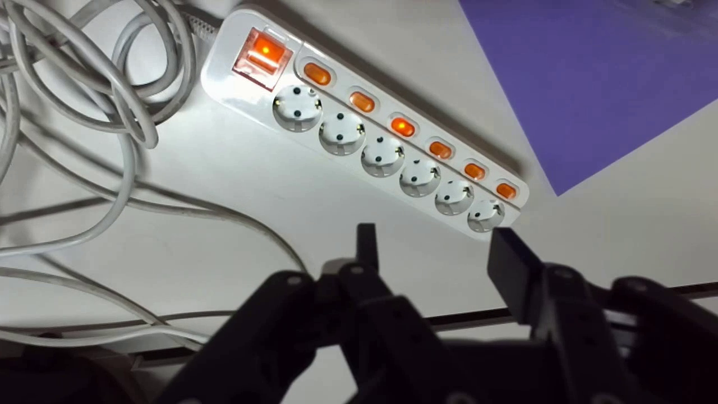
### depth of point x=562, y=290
12 centimetres

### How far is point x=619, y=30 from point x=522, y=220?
21 centimetres

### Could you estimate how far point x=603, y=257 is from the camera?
52 centimetres

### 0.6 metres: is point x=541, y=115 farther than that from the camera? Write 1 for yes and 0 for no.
0

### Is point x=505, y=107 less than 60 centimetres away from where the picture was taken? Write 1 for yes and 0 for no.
1

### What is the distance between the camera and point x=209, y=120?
36 centimetres

